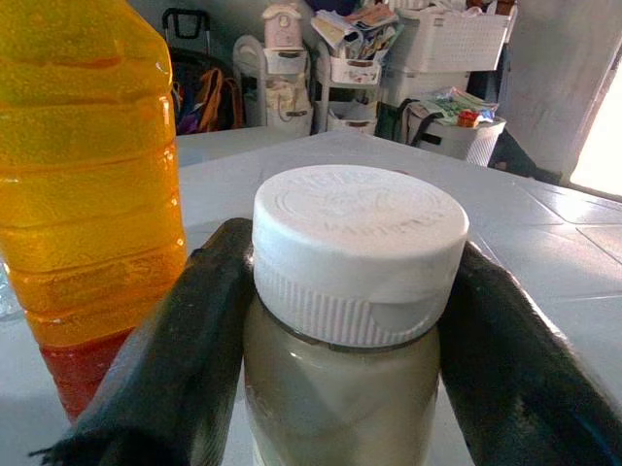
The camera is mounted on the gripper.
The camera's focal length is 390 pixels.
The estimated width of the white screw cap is 3.4 centimeters.
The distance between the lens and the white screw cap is 5.7 centimeters.
